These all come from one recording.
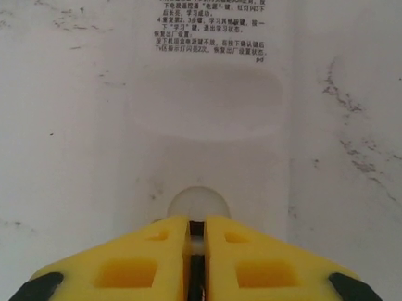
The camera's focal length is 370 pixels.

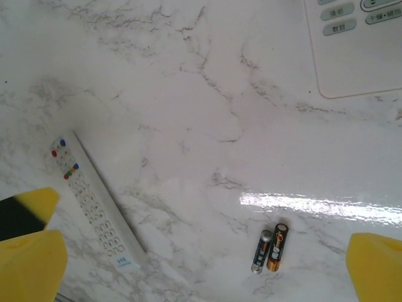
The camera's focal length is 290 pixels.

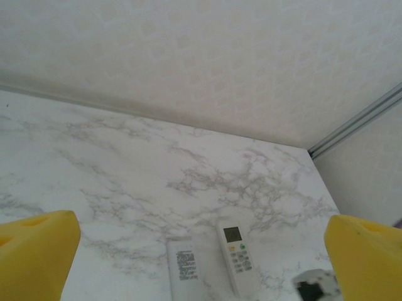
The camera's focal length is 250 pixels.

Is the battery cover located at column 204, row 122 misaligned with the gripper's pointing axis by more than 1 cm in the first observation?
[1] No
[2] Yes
[2]

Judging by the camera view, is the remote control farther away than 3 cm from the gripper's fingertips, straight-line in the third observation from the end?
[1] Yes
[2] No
[1]

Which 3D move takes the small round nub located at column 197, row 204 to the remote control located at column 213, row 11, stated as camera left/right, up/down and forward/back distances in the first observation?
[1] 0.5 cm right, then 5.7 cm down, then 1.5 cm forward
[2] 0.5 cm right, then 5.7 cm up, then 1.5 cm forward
[2]

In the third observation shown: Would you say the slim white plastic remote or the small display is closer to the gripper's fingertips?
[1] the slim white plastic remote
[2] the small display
[1]

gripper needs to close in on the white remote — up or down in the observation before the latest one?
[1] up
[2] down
[2]

